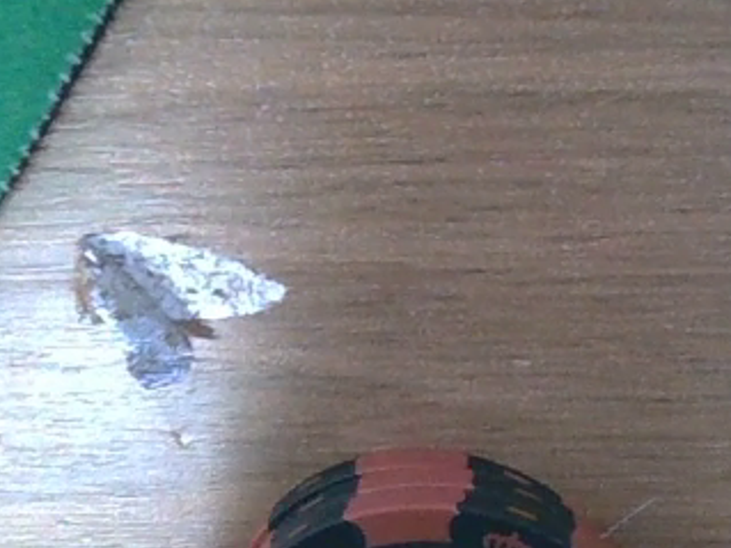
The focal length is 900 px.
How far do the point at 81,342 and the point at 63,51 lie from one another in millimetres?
26

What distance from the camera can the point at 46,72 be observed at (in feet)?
0.246

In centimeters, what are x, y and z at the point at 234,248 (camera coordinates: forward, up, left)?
(8.0, 0.2, 1.1)

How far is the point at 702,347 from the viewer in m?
0.077

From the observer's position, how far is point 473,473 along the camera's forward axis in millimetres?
81

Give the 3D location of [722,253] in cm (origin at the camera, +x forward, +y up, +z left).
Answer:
(7.4, 0.2, -3.0)

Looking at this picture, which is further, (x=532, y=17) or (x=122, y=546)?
(x=122, y=546)

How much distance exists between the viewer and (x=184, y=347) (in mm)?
81

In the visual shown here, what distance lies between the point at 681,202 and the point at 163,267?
45mm

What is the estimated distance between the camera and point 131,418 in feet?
0.287

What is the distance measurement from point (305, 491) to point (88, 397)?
2.2cm

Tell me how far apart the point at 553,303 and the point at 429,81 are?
2.2cm

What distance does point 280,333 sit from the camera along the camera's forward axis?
8.2 cm

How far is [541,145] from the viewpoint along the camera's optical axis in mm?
73

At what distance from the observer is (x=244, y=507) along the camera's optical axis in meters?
0.089

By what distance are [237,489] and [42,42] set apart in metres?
0.043

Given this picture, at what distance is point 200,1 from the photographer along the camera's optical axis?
7.3 cm

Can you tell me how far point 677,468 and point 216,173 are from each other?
1.95 inches

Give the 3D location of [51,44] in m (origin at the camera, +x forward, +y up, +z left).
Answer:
(0.074, 0.017, 0.024)
